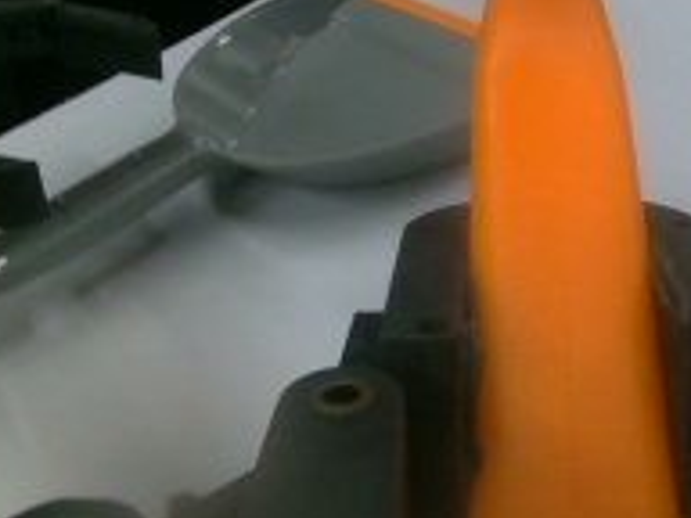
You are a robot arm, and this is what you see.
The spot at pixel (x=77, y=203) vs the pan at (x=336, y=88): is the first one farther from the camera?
no

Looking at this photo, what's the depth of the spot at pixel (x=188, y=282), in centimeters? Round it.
33 cm

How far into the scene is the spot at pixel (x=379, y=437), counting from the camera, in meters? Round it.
0.07 m

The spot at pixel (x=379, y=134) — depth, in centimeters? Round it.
35 cm

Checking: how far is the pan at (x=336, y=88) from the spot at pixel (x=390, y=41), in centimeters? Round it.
4 cm

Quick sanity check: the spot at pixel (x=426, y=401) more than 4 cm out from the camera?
yes

